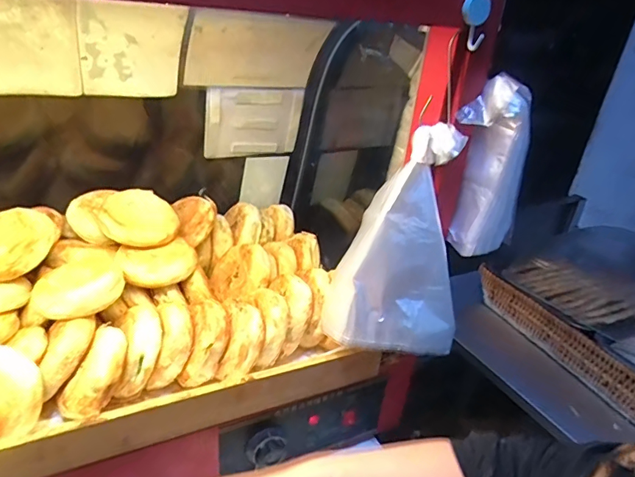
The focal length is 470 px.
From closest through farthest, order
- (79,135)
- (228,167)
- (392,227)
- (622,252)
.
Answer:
(392,227) < (79,135) < (228,167) < (622,252)

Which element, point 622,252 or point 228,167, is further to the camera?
point 622,252

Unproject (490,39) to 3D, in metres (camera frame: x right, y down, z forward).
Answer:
(0.172, -0.197, 0.468)

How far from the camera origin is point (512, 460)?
35.3 cm

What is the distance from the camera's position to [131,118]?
2.722 ft

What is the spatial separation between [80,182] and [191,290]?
0.897 ft

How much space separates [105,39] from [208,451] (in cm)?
52.1

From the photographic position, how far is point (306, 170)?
2.941 feet

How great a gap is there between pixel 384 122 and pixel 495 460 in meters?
0.629

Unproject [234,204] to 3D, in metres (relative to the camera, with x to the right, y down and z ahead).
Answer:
(-0.150, -0.061, 0.854)

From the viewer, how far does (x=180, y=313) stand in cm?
57.2

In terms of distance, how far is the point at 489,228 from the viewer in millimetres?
537

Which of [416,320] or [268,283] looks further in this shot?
[268,283]

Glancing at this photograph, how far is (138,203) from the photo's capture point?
0.645m

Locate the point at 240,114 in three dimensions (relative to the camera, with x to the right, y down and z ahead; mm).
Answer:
(-124, -200, 761)

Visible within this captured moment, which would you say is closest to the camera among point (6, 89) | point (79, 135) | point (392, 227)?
point (392, 227)

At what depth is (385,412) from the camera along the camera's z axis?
0.794 meters

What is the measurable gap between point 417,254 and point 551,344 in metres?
0.693

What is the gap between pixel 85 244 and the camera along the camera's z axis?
64.2 centimetres

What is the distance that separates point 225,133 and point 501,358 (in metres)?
0.747

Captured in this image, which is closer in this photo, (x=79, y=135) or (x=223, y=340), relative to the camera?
(x=223, y=340)

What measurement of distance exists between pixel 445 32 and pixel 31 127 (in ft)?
2.116

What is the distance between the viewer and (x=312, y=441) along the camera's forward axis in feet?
2.111
